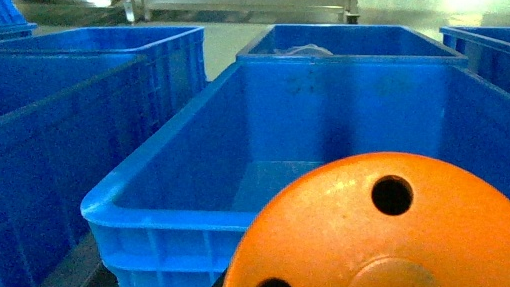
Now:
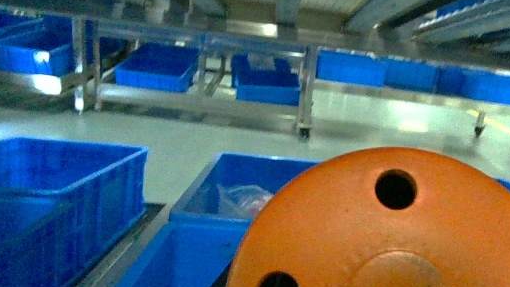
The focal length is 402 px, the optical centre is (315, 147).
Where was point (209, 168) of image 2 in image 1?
[264, 33]
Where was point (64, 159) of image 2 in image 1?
[130, 45]
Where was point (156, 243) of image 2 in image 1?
[229, 70]
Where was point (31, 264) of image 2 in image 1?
[125, 102]
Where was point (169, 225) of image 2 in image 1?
[236, 63]
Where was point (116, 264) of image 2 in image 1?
hidden
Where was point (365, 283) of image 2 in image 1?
moved
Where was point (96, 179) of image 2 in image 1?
[163, 44]
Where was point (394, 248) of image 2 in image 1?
moved
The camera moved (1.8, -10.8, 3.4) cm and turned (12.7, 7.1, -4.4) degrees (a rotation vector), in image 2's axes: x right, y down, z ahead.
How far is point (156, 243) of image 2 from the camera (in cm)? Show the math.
In image 1: (229, 70)
Lens distortion: small
Corrected for the turn = (229, 70) rotated by (-12.7, -7.1, 4.4) degrees = (180, 151)
Shift in y = 151 - 243 = -92 px
Pixels from centre = 151 - 147 = 4 px
Depth = (focal length * move down - pixels from centre * move ahead) / shift = (402 * (-10.8) - 4 * 3.4) / (-92) = (-4341.6 - 13.6) / (-92) = -4355.2 / (-92) = 47.3 cm
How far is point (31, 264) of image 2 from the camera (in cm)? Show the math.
In image 1: (125, 102)
Lens distortion: small
Corrected for the turn = (125, 102) rotated by (-12.7, -7.1, 4.4) degrees = (62, 174)
Shift in y = 174 - 264 = -90 px
Pixels from centre = 174 - 147 = 27 px
Depth = (focal length * move down - pixels from centre * move ahead) / shift = (402 * (-10.8) - 27 * 3.4) / (-90) = (-4341.6 - 91.8) / (-90) = -4433.4 / (-90) = 49.3 cm
